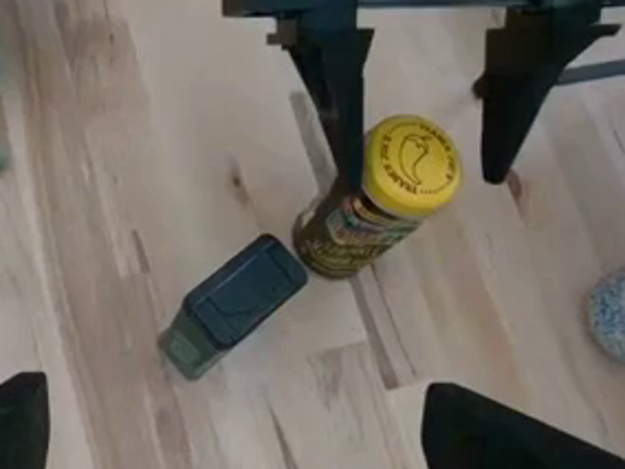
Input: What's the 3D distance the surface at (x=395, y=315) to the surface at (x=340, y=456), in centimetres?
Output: 9.1 cm
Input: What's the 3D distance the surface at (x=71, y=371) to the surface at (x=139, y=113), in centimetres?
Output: 16.3 cm
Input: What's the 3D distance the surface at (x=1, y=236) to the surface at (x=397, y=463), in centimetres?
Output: 25.4 cm
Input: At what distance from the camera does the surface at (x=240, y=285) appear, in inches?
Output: 12.7 in
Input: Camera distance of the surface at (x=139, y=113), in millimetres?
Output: 429 mm
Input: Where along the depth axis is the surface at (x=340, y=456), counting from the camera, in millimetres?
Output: 395 mm
